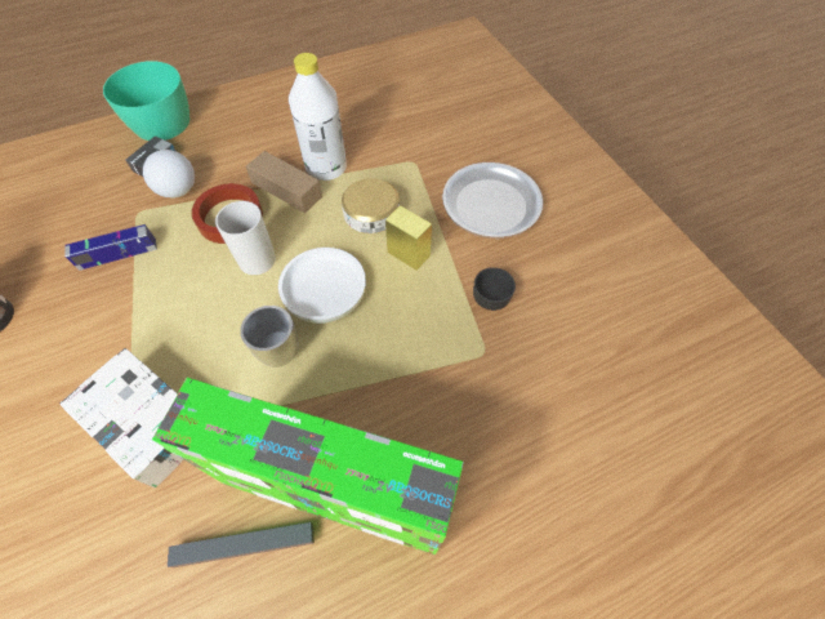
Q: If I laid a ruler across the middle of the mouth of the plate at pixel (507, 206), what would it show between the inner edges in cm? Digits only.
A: 14
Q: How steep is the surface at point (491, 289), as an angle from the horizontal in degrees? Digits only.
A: 0
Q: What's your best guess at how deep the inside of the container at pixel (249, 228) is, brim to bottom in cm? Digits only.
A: 8
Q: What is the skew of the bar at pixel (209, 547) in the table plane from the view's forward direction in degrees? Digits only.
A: 81
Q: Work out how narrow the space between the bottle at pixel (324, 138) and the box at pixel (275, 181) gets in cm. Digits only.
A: 2
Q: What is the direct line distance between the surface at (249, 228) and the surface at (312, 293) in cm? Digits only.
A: 13
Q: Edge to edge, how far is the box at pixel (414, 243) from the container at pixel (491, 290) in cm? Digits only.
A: 8
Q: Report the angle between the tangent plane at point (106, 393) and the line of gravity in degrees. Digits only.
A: 90
